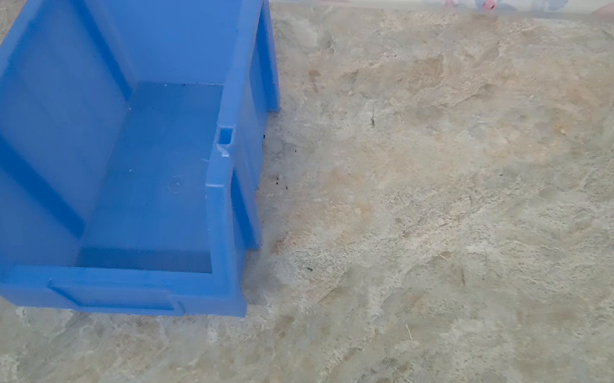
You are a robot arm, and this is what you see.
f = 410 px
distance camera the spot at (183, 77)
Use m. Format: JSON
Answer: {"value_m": 0.431}
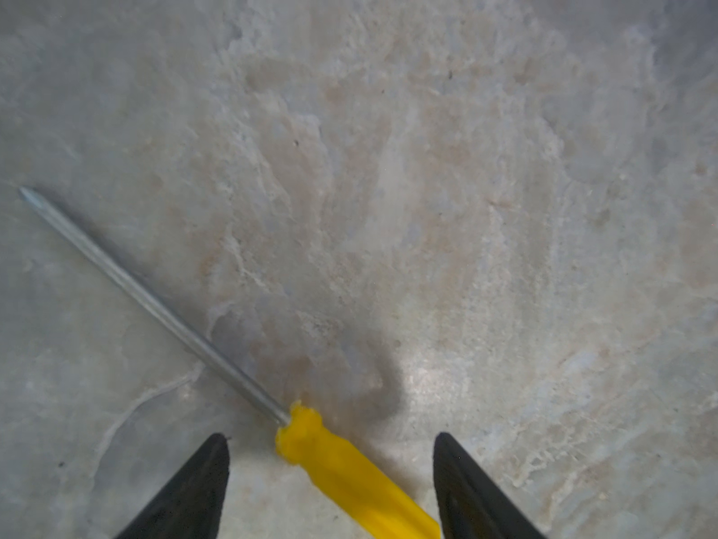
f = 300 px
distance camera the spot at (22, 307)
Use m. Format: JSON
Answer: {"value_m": 0.078}
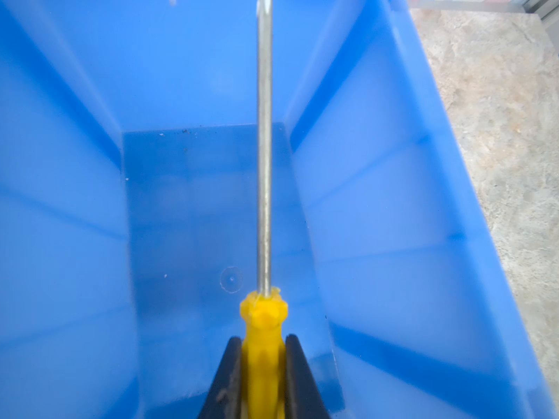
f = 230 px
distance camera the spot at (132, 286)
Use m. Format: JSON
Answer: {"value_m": 0.143}
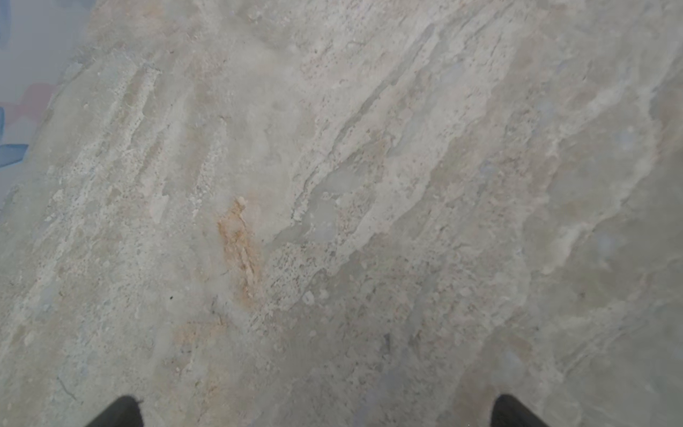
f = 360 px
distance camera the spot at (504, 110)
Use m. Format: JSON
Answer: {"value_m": 0.182}
